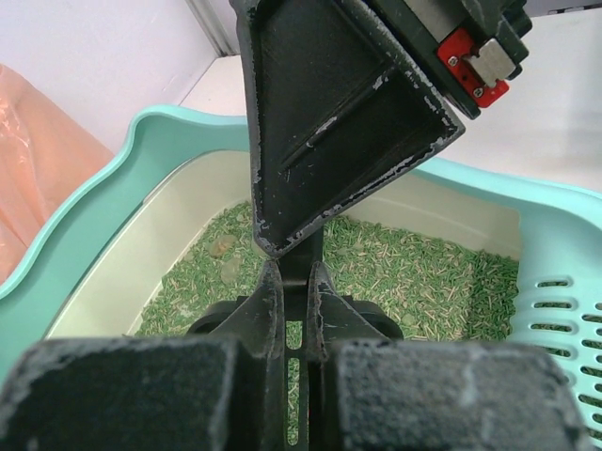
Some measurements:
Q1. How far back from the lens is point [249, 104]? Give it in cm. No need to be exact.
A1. ~11 centimeters

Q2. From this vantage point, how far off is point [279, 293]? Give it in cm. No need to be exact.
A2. ~11 centimeters

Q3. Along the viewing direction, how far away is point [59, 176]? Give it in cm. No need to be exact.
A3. ~37 centimeters

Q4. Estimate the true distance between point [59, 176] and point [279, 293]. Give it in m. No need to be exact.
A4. ~0.37 meters

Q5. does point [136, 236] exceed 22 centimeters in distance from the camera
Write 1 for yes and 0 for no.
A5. 1

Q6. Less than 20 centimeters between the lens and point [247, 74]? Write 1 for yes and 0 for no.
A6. 1

